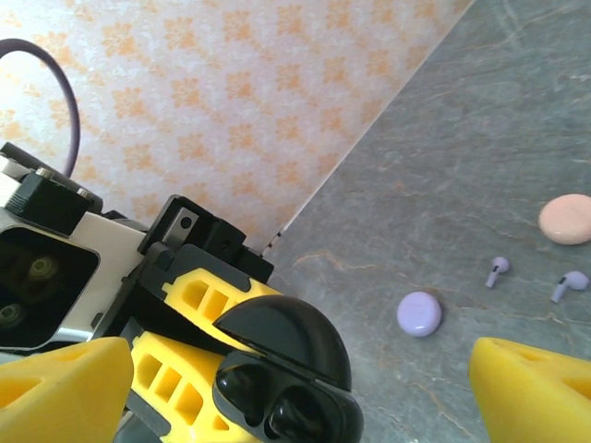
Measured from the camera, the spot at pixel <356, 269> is 51.6 centimeters away.
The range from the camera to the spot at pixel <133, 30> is 56.4 centimeters.
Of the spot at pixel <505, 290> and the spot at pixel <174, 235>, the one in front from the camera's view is the spot at pixel <174, 235>.
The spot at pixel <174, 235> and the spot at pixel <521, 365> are 15.0 centimeters apart.
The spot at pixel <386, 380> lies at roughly 39.4 centimeters from the camera.
